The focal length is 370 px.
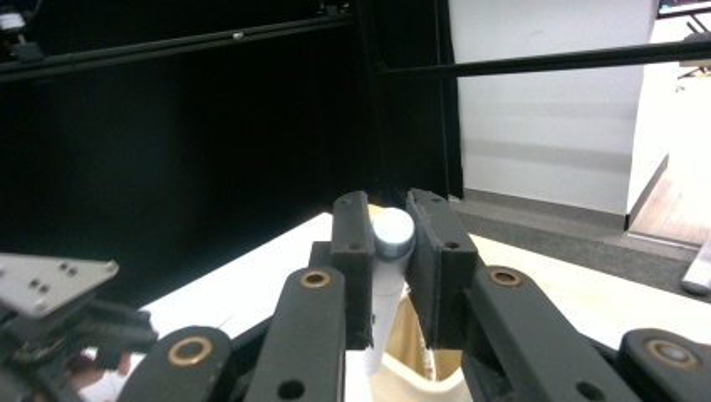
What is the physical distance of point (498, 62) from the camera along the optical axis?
41.02 inches

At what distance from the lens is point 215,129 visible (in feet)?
3.755

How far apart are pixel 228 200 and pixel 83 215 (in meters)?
0.403

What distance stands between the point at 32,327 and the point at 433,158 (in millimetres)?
1336

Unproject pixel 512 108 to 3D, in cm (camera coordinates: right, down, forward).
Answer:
(71.3, -41.9, 164.5)

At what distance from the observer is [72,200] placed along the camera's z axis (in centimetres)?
90.2

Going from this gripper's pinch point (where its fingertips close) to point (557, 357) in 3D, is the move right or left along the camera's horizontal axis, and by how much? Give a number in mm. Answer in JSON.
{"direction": "right", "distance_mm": 20}

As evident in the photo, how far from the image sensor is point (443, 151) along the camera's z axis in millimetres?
1406

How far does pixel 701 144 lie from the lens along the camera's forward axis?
2.118 meters

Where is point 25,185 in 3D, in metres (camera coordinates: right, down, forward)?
(-0.764, -0.036, 0.841)

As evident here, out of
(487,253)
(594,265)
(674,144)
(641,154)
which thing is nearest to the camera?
(487,253)

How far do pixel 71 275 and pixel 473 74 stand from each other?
3.672ft

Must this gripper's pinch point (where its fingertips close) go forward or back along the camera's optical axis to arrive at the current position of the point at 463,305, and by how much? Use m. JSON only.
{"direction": "back", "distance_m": 0.036}

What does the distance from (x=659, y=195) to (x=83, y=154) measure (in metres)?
2.282

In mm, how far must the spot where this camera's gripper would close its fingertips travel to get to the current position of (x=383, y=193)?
1471

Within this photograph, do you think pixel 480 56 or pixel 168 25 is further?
pixel 480 56

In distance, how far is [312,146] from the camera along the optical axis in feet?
4.749

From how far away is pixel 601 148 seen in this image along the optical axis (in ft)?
4.792

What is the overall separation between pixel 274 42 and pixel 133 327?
1.151 meters

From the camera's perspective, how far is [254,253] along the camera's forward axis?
0.603 metres

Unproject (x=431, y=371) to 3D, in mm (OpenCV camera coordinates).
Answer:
(57, 126, 268)

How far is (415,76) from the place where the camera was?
1301mm

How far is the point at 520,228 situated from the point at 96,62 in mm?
1662

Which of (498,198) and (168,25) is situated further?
(498,198)

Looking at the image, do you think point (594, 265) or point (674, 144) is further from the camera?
point (674, 144)

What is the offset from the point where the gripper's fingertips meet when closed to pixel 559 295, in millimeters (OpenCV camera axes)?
(227, 103, 305)

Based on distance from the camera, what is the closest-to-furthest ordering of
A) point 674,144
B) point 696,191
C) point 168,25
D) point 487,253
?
point 487,253
point 168,25
point 696,191
point 674,144
